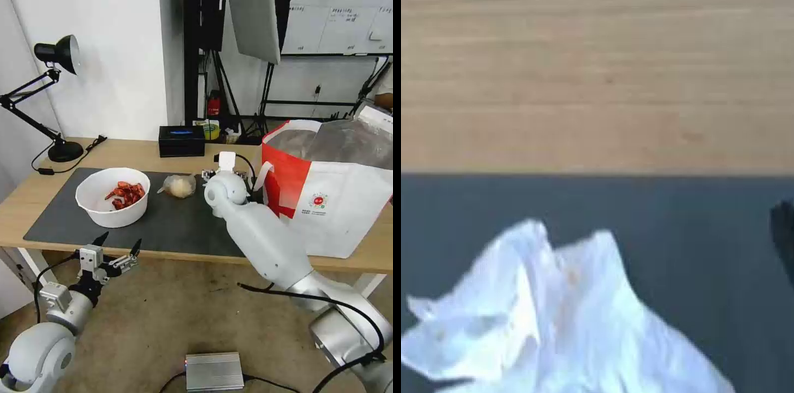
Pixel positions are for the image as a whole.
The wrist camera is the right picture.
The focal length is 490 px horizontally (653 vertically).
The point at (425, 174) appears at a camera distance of 24 centimeters.
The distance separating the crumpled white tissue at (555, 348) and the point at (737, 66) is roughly 20 centimeters.
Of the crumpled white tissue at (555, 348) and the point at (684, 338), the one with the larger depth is the point at (684, 338).
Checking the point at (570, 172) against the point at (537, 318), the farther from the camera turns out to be the point at (570, 172).
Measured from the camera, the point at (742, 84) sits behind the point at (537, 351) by 15 centimeters.
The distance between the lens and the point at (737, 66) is 31 centimeters.
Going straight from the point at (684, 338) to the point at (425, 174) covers 14 centimeters.
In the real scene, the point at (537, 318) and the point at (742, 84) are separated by 20 centimeters, point to point.
